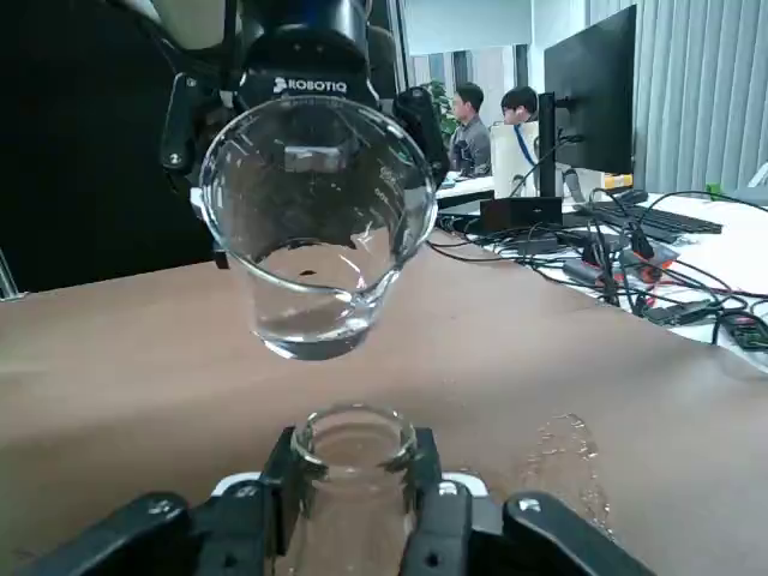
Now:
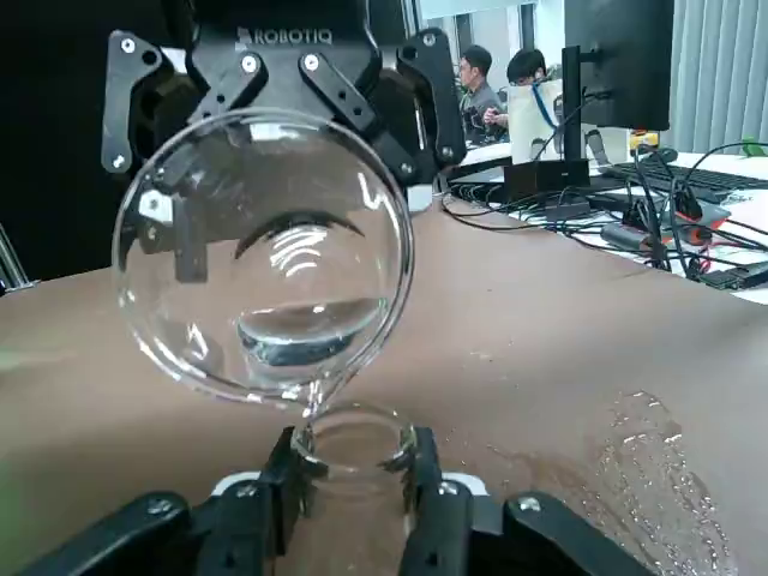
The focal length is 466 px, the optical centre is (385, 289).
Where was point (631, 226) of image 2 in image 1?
[589, 262]
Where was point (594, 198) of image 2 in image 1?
[562, 234]
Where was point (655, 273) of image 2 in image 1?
[606, 307]
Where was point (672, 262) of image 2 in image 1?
[621, 298]
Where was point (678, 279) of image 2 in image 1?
[625, 313]
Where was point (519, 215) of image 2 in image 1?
[493, 247]
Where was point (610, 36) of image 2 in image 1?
[581, 84]
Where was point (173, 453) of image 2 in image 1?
[142, 458]
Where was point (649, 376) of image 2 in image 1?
[581, 401]
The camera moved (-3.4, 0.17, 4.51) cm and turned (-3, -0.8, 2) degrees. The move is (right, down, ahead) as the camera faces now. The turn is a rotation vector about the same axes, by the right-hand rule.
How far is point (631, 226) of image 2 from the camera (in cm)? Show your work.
In image 1: (589, 262)
Lens distortion: small
Corrected for the turn = (589, 262) rotated by (3, 0.8, -2) degrees = (596, 230)
Parallax in x = 596 - 631 = -35 px
Pixels from centre = 596 - 385 = 211 px
Depth = (focal length * move right - pixels from centre * move ahead) / parallax = (466 * (-3.4) - 211 * 4.51) / (-35) = (-1584.4 - 951.61) / (-35) = -2536.01 / (-35) = 72.5 cm
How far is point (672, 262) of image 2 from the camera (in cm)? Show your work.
In image 1: (621, 298)
Lens distortion: small
Corrected for the turn = (621, 298) rotated by (3, 0.8, -2) degrees = (629, 265)
Parallax in x = 629 - 672 = -43 px
Pixels from centre = 629 - 385 = 244 px
Depth = (focal length * move right - pixels from centre * move ahead) / parallax = (466 * (-3.4) - 244 * 4.51) / (-43) = (-1584.4 - 1100.44) / (-43) = -2684.84 / (-43) = 62.4 cm
